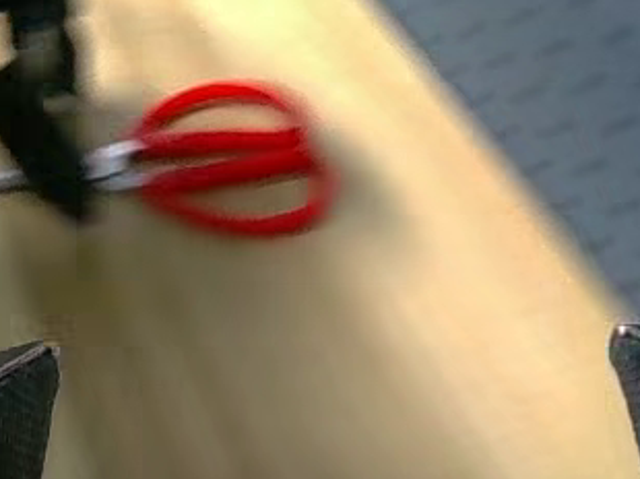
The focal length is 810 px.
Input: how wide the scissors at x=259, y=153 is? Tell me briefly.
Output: 3.7 inches, roughly.
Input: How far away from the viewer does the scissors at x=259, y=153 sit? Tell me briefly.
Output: 14.5 inches, roughly.
